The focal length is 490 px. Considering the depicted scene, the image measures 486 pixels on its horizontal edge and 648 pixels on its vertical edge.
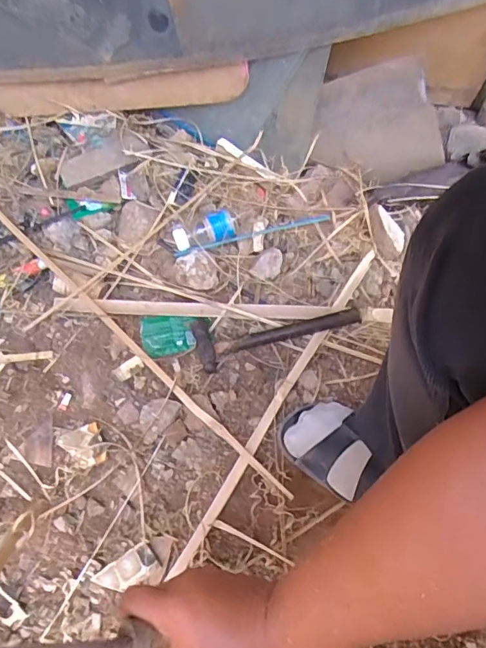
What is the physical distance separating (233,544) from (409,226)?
0.52 metres

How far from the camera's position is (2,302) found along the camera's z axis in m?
0.71

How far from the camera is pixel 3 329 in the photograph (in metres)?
0.70

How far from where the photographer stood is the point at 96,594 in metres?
0.56

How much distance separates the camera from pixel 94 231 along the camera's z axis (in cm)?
74.9

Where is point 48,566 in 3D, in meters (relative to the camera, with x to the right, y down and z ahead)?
(-0.234, 0.292, 0.583)

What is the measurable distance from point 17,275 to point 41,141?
227 millimetres

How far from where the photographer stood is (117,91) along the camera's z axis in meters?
0.74

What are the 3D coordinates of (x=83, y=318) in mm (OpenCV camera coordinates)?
(-228, -7, 693)

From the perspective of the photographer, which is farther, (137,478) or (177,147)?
(177,147)

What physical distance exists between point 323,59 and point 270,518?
2.006ft

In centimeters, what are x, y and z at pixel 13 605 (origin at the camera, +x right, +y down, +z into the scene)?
(-26.2, 32.2, 55.3)

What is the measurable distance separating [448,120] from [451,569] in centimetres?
77.4

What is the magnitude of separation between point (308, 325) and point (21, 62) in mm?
592

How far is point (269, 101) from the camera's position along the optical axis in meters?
0.72

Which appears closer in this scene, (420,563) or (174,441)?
(420,563)

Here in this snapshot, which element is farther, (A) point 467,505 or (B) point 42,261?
(B) point 42,261

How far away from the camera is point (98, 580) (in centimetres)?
56.3

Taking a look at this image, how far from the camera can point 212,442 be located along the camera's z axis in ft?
2.08

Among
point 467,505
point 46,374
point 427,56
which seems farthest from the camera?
point 427,56

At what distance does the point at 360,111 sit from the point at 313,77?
0.09 meters

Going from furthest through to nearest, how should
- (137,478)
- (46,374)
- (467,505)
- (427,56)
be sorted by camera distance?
(427,56)
(46,374)
(137,478)
(467,505)

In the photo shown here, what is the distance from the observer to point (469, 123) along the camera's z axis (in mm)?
826
